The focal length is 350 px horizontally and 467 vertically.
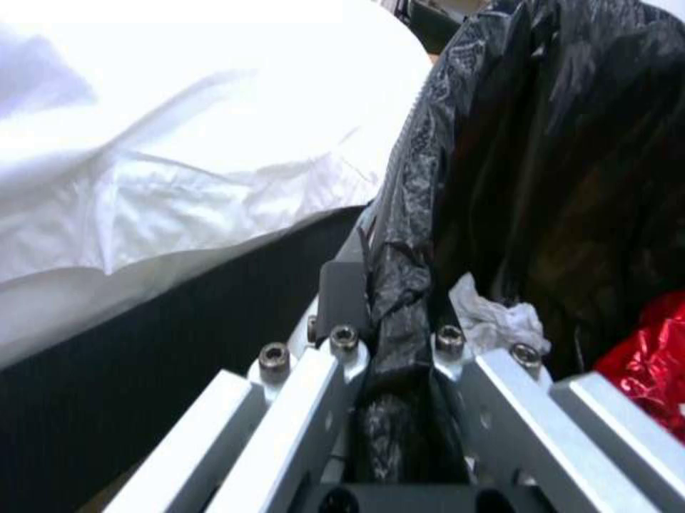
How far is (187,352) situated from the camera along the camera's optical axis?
15.46 inches

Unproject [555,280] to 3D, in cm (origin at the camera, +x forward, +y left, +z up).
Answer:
(21.8, -13.4, -1.2)

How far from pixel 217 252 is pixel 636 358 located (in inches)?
13.74

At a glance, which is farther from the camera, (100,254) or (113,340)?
(113,340)

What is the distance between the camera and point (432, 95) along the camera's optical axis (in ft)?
0.429

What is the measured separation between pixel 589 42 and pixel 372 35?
14.36 inches

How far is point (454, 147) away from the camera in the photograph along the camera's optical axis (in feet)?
0.466

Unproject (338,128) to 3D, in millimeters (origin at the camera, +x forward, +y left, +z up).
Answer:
(399, 5, 109)

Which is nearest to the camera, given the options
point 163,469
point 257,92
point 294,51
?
point 163,469

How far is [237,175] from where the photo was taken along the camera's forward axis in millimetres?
288

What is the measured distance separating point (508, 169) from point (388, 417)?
13.7 cm

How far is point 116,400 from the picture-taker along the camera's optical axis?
0.339m

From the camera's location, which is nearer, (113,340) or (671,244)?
(671,244)

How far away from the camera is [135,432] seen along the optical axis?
14.72 inches

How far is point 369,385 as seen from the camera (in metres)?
0.094

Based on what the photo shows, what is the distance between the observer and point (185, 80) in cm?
23.9

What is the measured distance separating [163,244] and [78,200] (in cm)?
5.8

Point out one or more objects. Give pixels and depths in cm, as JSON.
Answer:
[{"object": "crinkled black liner", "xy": [407, 299], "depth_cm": 10.3}]
